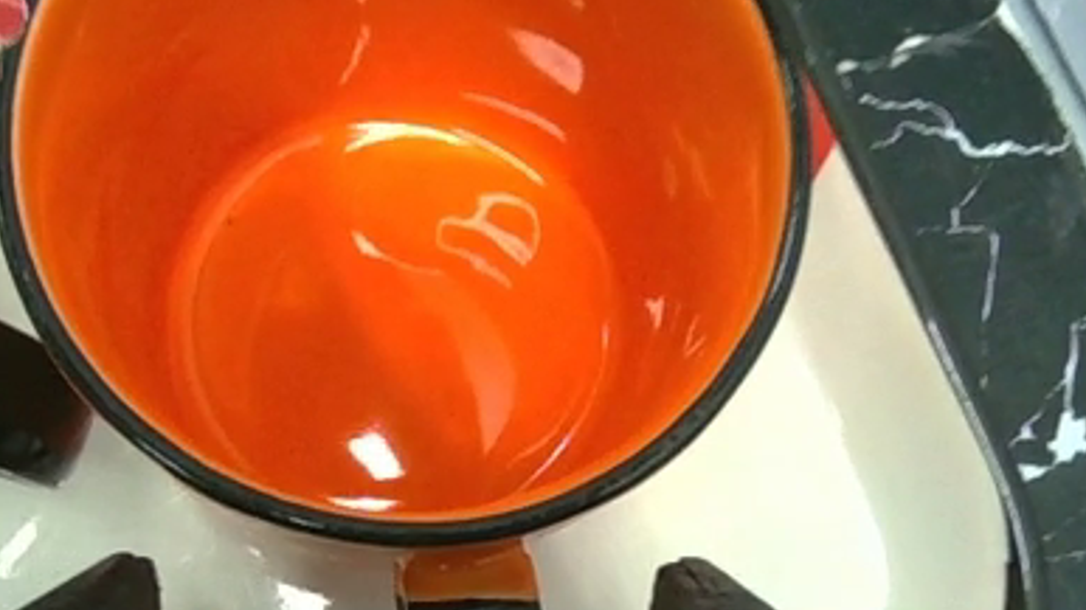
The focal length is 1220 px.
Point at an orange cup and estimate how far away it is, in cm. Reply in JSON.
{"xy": [403, 125], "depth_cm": 20.6}
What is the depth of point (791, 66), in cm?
13.2
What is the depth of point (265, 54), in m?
0.178
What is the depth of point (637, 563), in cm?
20.8
